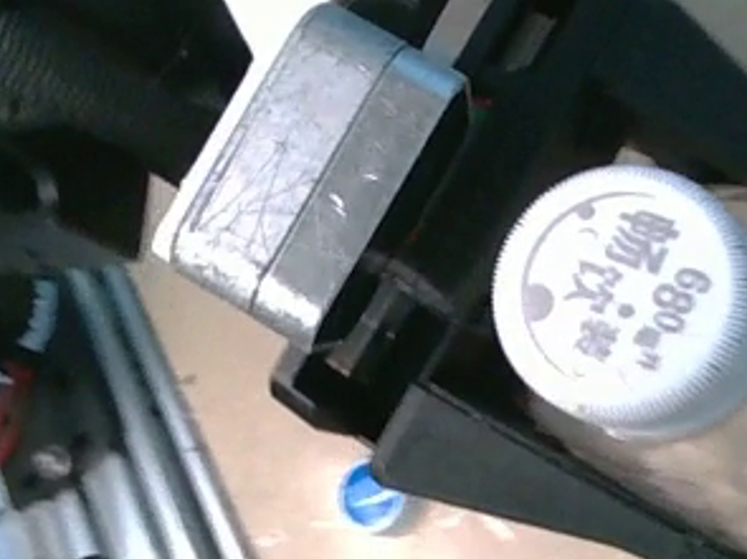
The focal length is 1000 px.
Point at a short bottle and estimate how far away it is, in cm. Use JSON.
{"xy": [705, 347], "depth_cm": 10.5}
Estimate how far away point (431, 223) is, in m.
0.18
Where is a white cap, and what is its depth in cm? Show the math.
Position in the image: (631, 287)
Endpoints: (580, 419), (696, 186)
Size in the image = √((696 - 580)² + (419 - 186)²) = 260 px
Actual size ≈ 2.9 cm
Depth = focal length · actual size / size in the image = 1000 · 2.9 / 260 = 11.2 cm
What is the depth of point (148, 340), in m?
0.49
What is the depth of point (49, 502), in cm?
47.6
